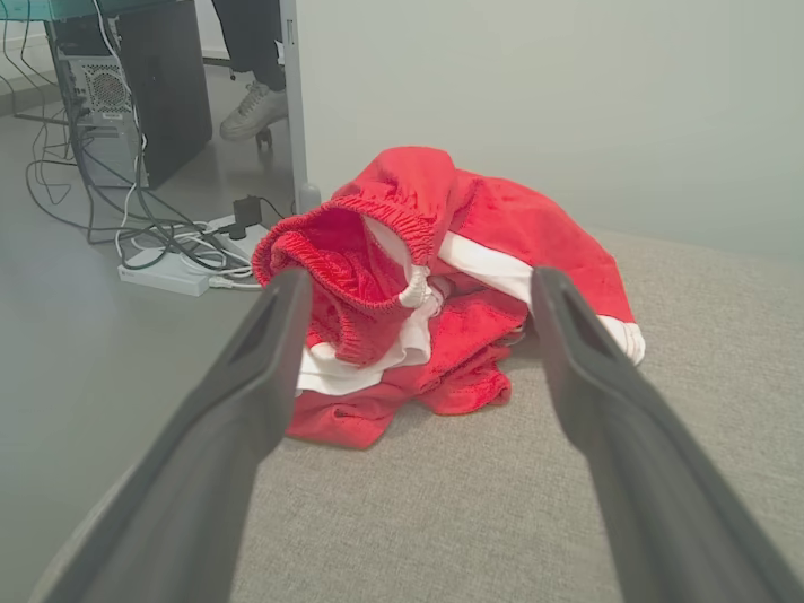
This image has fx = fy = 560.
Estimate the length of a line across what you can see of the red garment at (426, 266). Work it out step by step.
Physical size ≈ 15.4 cm
Endpoints: (389, 149), (472, 410)
Size in pixels = √((472 − 389)² + (410 − 149)²) = 274 px
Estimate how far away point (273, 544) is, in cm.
24.8
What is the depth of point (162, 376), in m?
0.903
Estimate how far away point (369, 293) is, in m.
0.279
